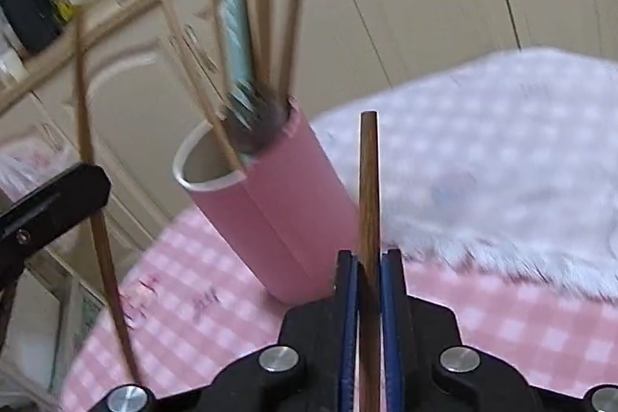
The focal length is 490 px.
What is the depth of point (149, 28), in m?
1.083
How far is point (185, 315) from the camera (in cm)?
32.5
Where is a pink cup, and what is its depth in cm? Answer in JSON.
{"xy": [284, 214], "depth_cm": 25.2}
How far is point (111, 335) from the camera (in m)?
0.332
